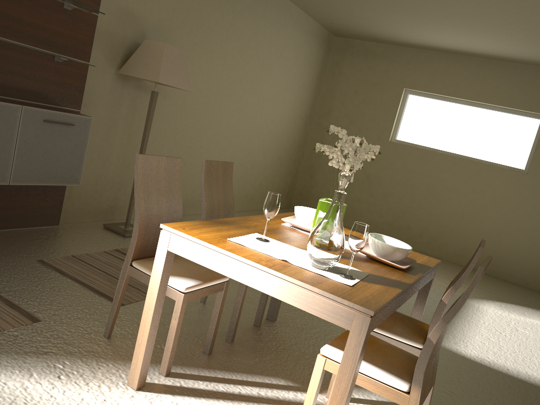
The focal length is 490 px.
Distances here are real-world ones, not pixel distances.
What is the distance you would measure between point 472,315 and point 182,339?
3223 mm

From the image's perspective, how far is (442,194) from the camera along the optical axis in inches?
289

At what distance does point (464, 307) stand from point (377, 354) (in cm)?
335

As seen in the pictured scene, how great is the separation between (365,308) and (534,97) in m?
6.30

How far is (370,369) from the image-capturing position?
1982 mm

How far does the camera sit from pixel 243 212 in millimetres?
7058

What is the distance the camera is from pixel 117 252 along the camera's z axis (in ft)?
13.2

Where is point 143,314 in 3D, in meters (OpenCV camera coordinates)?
(-0.58, 0.51, 2.21)

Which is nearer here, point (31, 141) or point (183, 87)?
point (31, 141)

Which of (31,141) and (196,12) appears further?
(196,12)

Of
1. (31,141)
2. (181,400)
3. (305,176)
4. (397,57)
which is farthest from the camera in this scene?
(305,176)

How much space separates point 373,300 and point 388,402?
1202 millimetres

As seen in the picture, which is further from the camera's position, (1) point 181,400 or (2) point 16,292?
(2) point 16,292

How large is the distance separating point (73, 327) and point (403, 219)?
19.4 ft

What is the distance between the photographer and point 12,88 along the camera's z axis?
361cm

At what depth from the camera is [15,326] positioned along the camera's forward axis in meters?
2.52

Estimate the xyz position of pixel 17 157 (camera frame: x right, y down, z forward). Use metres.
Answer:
(-1.78, -0.32, 3.43)

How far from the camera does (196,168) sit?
5888mm

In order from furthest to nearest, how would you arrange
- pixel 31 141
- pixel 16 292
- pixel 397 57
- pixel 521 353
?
pixel 397 57 → pixel 521 353 → pixel 31 141 → pixel 16 292

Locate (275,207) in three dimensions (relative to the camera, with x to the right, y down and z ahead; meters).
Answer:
(0.03, 0.03, 2.25)

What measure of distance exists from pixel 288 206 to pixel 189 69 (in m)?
3.74

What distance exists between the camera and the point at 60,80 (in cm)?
392

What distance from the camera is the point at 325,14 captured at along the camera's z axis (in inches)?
268
